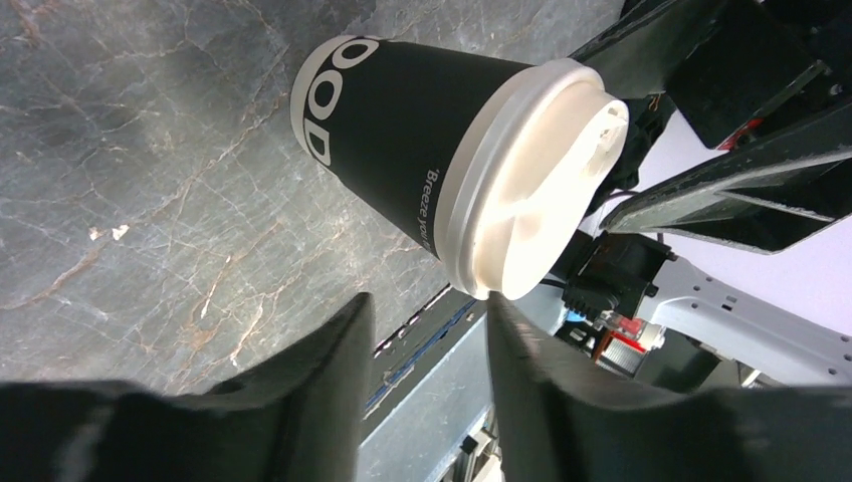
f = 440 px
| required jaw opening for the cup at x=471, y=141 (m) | 0.069 |
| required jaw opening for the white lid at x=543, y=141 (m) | 0.080 |
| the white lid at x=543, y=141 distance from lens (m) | 0.124 |
